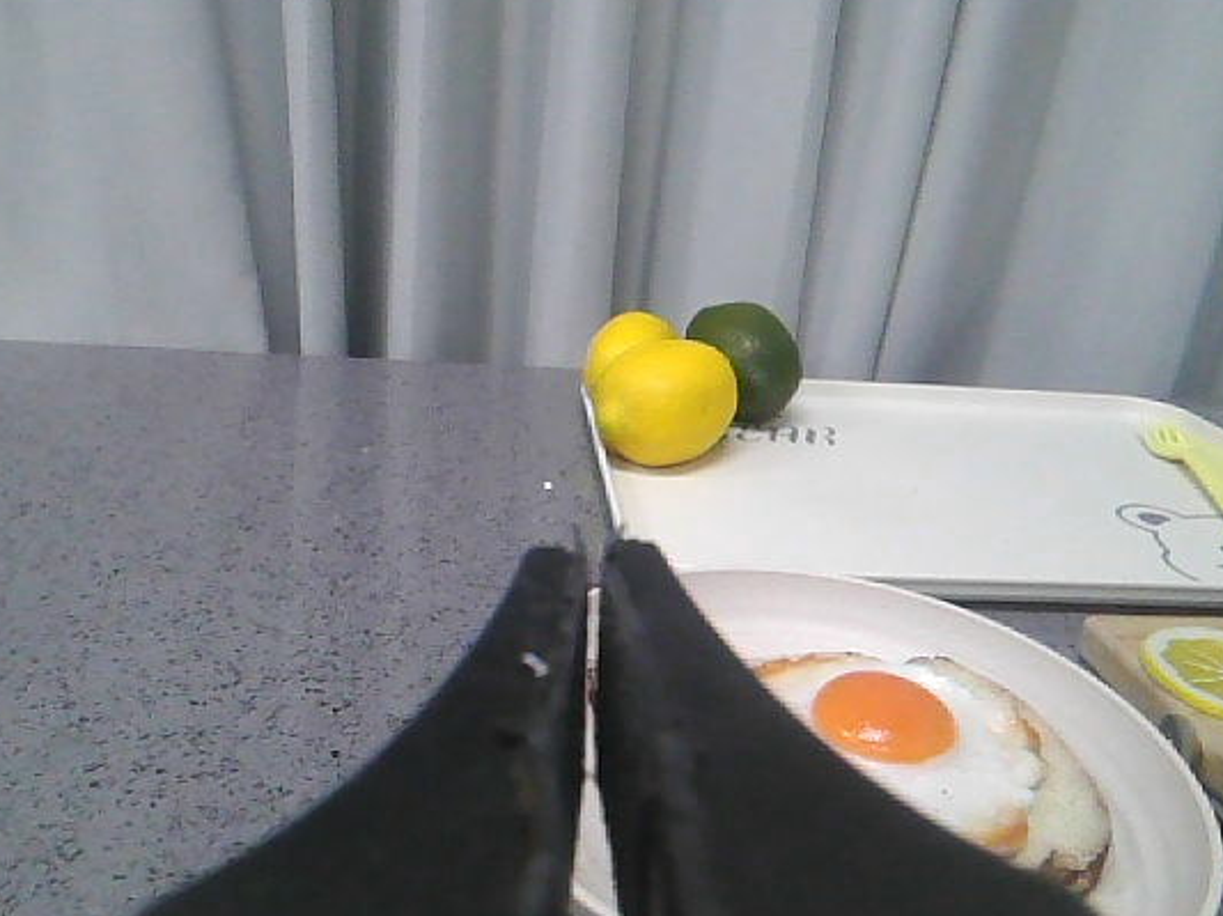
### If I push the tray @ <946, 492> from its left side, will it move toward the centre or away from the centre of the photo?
Away from the centre

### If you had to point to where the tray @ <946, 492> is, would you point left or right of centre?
Right

